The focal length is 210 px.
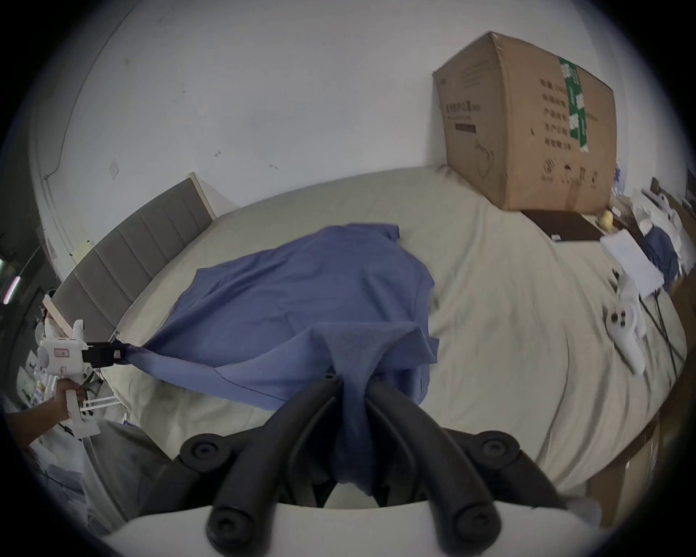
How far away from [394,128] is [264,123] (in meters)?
0.682

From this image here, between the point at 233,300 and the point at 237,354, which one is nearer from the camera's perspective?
the point at 237,354

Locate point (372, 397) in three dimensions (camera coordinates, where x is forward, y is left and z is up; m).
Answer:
(0.076, -0.010, -0.049)

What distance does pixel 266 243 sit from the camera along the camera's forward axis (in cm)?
58.5

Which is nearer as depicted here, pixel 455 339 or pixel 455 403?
pixel 455 403

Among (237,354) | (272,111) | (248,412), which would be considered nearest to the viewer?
(248,412)

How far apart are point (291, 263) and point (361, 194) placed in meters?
0.443

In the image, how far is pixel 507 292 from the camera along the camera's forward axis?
0.850 feet

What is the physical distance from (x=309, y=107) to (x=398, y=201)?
0.732 m

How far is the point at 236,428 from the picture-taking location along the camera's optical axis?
0.662 ft

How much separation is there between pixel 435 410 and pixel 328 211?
0.615m

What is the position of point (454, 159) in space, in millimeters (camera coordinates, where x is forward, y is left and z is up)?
(751, -483, 538)

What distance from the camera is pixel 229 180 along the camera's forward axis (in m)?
1.071

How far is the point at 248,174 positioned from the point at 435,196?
105.3 centimetres

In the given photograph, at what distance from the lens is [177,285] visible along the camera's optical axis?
0.570 metres

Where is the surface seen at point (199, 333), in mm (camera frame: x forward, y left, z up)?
(323, 286, -105)

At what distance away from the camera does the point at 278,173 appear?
103.3cm

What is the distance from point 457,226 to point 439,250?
0.109 m

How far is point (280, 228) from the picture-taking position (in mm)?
648

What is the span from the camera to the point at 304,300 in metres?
0.320

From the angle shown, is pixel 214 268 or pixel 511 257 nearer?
pixel 511 257

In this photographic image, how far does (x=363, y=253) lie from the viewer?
0.362 meters

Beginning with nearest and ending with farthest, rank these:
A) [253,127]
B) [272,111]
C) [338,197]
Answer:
[338,197] < [272,111] < [253,127]
